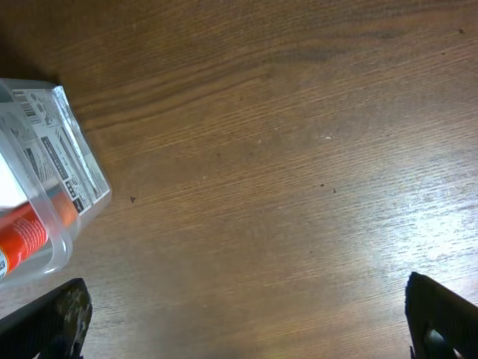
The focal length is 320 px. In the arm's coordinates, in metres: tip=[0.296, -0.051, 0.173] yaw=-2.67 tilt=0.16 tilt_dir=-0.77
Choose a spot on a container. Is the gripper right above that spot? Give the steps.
Container: at (22, 106)
Spot straight below the gripper: (247, 159)
Gap right in the image ≈ -0.141 m
Gap up in the image ≈ 0.046 m
Image right, in the arm's axes = (cos(yaw), sin(yaw)) = (cos(-2.67), sin(-2.67)) = (-0.891, -0.454)
Image up, in the arm's axes = (-sin(yaw), cos(yaw)) = (0.454, -0.891)
Move = gap right × image right + gap up × image up = -0.141 × (-0.891, -0.454) + 0.046 × (0.454, -0.891) = (0.147, 0.023) m
New position = tip + move = (0.296, -0.051) + (0.147, 0.023) = (0.443, -0.028) m
Distance to move = √(0.147² + 0.023²) = 0.149 m
Lined up (within 0.02 m)? 0.149 ≥ 0.02, so no
